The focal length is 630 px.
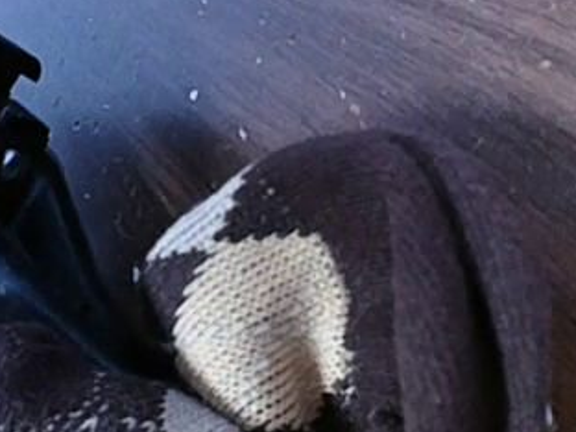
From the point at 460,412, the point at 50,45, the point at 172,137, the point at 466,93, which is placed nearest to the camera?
the point at 460,412

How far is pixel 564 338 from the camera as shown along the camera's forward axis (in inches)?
3.23

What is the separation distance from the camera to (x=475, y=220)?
8.4 cm

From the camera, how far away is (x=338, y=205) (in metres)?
0.091

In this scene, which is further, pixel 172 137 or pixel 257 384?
pixel 172 137

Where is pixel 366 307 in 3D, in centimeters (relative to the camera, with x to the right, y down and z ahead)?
(1.1, 1.3, 8.7)

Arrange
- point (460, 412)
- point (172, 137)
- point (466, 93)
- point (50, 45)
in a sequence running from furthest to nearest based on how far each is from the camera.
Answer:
point (50, 45), point (172, 137), point (466, 93), point (460, 412)

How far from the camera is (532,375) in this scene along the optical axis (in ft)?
0.252

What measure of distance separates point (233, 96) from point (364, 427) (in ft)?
0.264

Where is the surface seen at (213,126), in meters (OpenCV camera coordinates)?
(-0.017, -0.020, 0.140)

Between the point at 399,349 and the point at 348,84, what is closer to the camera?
the point at 399,349

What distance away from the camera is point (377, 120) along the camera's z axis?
11.1 centimetres

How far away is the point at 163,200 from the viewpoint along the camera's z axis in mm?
145

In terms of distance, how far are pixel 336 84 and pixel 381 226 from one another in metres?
0.041

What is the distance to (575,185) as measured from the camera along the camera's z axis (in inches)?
3.39

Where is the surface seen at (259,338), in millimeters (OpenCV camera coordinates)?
(-4, 18, 89)

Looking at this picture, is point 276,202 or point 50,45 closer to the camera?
point 276,202

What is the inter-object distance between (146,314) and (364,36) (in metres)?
0.066

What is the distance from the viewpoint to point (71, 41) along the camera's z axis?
0.650ft

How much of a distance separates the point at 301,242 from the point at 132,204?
0.073 metres

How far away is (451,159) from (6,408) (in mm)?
75

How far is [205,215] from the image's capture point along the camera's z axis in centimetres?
10.0
